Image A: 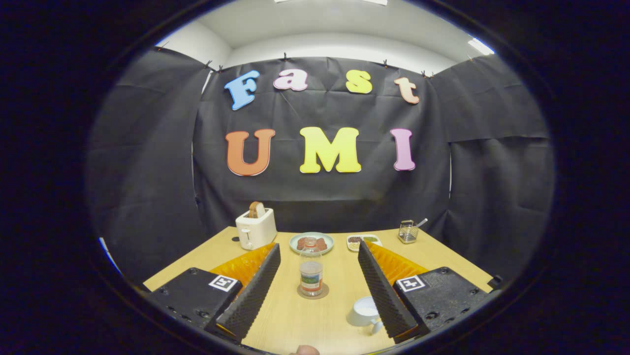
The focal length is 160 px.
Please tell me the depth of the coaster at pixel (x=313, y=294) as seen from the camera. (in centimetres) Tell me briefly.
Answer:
Maybe 35 cm.
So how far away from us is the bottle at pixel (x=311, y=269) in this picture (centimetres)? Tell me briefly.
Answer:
It's 33 cm away.
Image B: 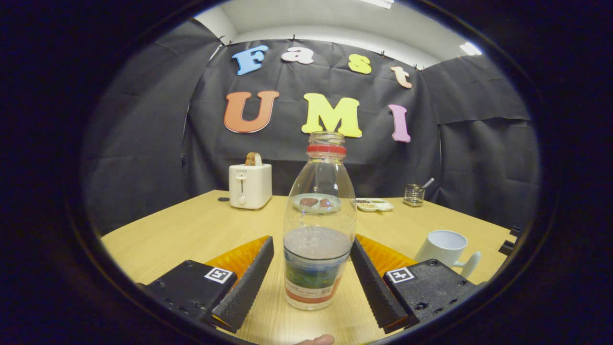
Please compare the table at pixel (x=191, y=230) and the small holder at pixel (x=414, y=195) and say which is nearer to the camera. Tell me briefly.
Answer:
Should be the table.
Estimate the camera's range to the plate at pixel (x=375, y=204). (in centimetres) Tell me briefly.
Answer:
That's 61 cm.
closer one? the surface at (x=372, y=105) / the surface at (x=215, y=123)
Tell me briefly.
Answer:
the surface at (x=215, y=123)
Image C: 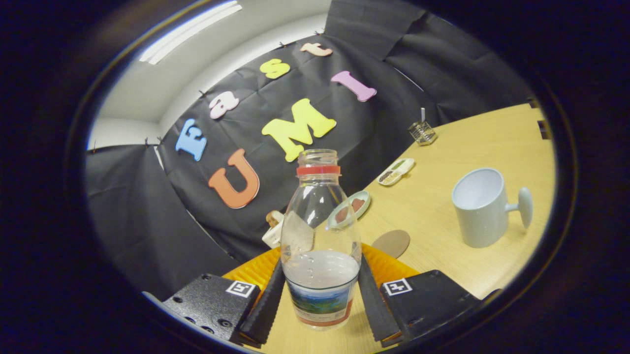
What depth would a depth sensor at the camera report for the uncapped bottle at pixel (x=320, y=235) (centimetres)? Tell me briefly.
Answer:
9 cm, roughly.
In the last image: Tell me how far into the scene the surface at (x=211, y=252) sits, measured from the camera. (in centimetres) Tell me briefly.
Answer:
Roughly 69 cm from the viewpoint.
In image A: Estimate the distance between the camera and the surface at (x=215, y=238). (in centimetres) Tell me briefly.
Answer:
I'd estimate 68 cm.
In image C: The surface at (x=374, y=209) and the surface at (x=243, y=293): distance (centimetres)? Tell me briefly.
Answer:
Around 52 cm, point to point.
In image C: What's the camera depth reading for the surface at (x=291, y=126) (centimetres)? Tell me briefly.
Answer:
Roughly 84 cm.
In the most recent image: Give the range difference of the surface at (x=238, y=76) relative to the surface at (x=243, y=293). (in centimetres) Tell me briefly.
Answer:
Around 79 cm deeper.
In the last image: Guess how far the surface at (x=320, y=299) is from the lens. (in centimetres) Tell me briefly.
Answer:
Somewhere near 8 cm.
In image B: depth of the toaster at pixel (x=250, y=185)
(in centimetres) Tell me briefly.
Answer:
I'd estimate 50 cm.
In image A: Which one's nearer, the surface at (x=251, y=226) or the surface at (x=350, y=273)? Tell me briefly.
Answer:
The surface at (x=350, y=273), by the look of it.
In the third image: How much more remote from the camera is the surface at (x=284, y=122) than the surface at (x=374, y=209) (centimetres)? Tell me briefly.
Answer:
32 cm.
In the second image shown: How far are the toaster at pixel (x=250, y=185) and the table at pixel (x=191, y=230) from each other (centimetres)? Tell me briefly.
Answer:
Roughly 26 cm in a straight line.
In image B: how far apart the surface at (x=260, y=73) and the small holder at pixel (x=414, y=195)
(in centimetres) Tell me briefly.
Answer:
I get 121 cm.
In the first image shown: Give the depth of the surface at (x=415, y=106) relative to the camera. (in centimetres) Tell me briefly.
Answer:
Depth: 90 cm.
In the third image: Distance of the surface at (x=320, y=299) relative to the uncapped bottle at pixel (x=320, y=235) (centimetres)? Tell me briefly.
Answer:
Close to 6 cm.
